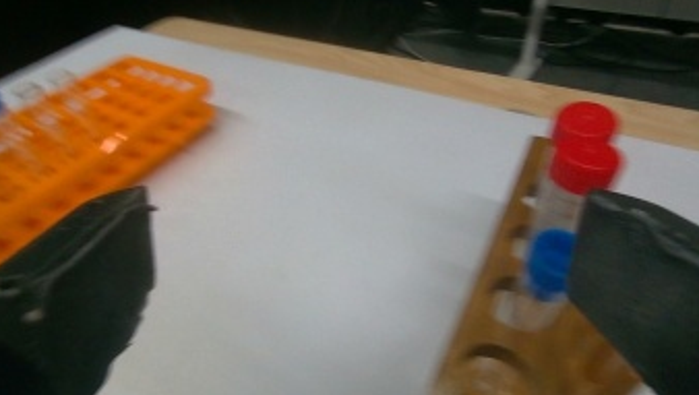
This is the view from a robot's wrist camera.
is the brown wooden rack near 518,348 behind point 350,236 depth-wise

No.

